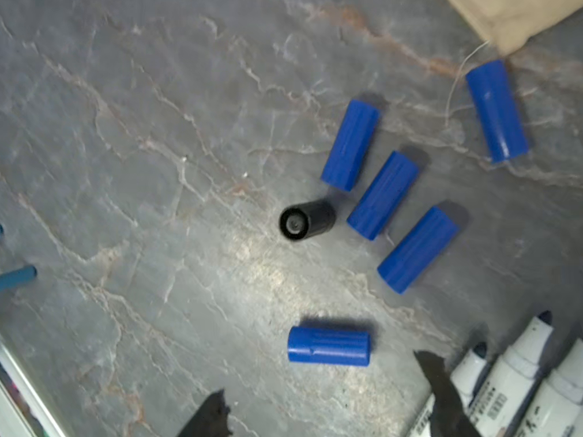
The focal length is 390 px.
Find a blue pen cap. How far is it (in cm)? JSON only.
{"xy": [434, 230], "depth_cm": 15.0}
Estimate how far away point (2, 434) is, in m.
0.225
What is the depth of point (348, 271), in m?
0.170
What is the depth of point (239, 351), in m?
0.184
